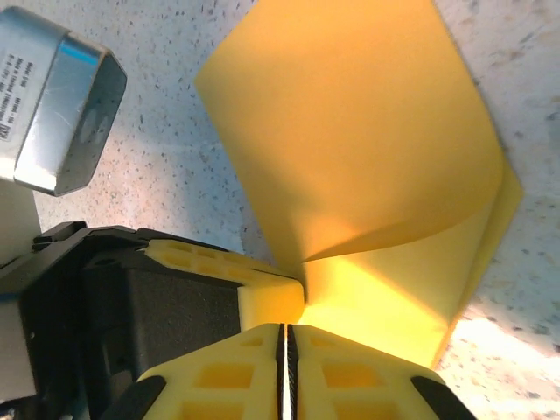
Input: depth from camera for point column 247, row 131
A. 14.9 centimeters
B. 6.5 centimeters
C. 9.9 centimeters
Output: A.
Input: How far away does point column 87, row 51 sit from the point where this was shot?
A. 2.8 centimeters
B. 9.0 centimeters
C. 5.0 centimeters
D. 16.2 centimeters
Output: B.
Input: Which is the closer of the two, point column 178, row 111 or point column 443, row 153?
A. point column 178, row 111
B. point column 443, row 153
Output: B.
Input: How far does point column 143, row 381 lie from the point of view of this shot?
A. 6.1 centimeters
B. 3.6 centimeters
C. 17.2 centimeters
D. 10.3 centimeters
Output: A.
